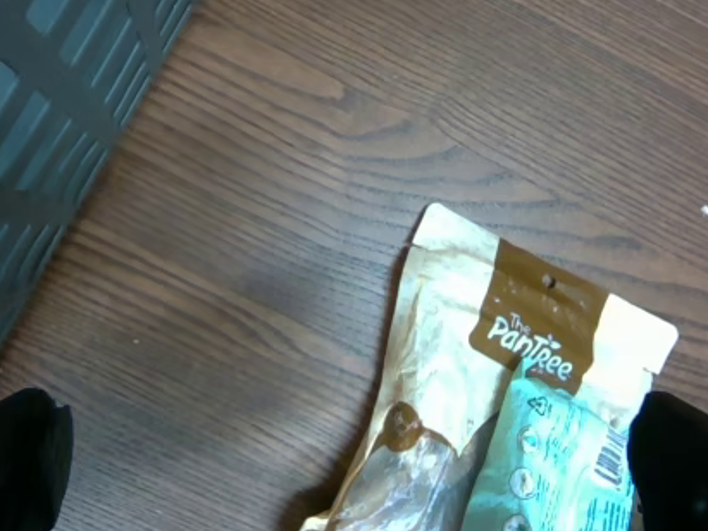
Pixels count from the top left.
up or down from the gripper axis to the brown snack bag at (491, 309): Down.
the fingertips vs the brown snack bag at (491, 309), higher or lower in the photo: Lower.
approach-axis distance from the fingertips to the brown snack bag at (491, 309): 163mm.
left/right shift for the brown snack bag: 80mm to the right.
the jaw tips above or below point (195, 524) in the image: Above.
